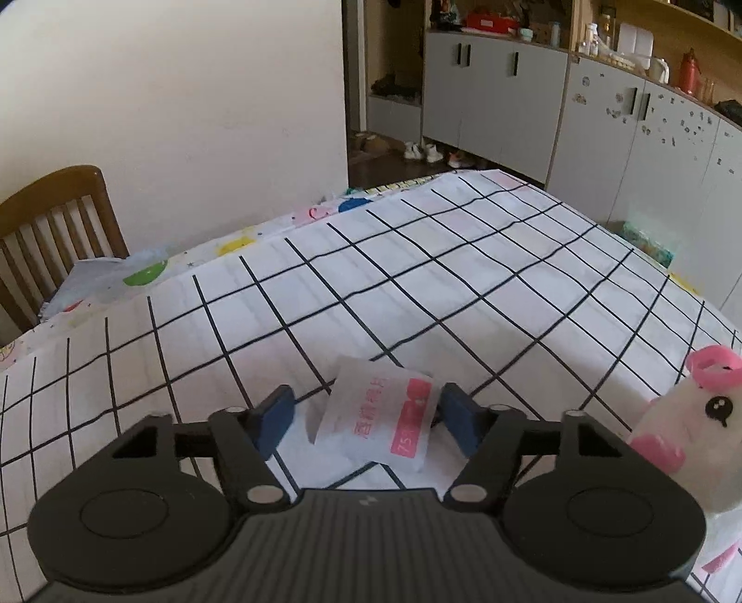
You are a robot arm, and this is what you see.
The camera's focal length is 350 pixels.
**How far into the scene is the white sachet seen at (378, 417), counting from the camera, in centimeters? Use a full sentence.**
Seen from the camera, the white sachet seen at (378, 417) lies at a depth of 15.3 centimeters.

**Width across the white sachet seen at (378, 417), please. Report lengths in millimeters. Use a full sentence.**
For the white sachet seen at (378, 417), the width is 49 millimeters.

